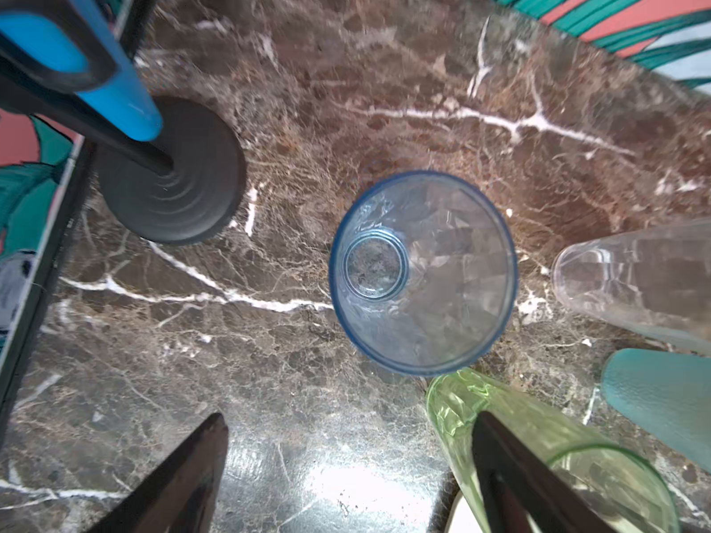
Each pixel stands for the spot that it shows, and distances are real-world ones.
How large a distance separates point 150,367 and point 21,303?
158mm

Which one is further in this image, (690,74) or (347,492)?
(690,74)

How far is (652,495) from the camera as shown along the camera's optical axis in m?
0.138

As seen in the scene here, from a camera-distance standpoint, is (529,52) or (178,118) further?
(529,52)

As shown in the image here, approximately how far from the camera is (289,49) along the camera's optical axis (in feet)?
0.843

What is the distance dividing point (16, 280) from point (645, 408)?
0.552 metres

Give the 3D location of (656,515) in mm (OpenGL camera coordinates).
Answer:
(133, -103, -138)

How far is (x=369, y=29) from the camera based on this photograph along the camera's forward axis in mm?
264

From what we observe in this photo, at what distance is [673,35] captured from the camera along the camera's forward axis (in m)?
0.271

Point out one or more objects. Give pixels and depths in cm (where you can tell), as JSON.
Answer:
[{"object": "green tumbler", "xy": [553, 439], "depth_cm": 14.5}, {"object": "grey tumbler", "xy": [423, 272]}]

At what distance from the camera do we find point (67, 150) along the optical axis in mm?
276

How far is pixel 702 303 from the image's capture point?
164 millimetres

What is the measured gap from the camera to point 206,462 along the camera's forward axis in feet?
0.270

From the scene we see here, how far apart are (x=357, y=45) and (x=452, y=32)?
0.089 meters

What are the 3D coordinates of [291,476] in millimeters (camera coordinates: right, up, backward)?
(-55, -169, -261)

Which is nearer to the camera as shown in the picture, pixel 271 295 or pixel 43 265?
pixel 271 295

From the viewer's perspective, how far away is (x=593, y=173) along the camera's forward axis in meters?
0.287

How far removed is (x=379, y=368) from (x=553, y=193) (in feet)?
0.730
